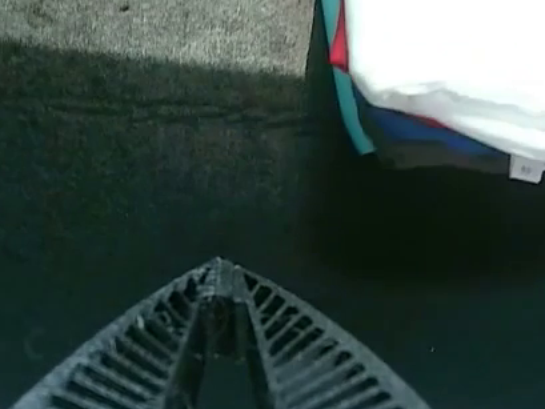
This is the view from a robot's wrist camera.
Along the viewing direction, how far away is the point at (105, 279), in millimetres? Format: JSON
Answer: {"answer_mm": 307}
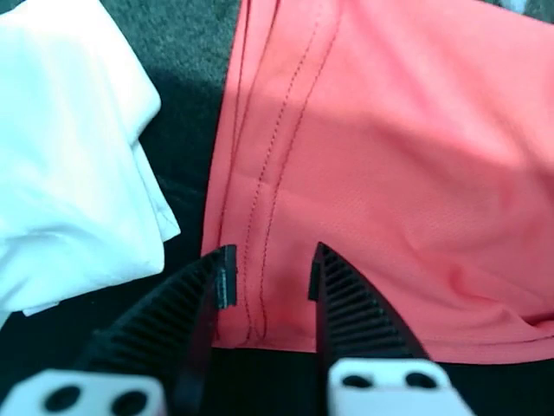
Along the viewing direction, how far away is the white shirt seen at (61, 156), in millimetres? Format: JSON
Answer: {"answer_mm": 133}
